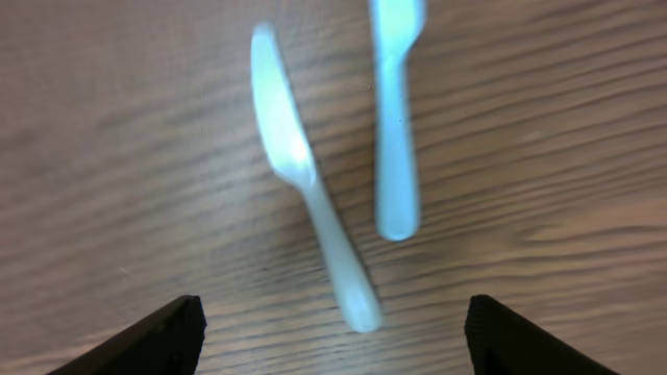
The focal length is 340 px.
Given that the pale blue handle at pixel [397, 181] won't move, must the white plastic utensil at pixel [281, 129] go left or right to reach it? right
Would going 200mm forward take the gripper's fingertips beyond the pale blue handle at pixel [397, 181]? yes
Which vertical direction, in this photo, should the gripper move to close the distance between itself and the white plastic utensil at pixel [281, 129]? up
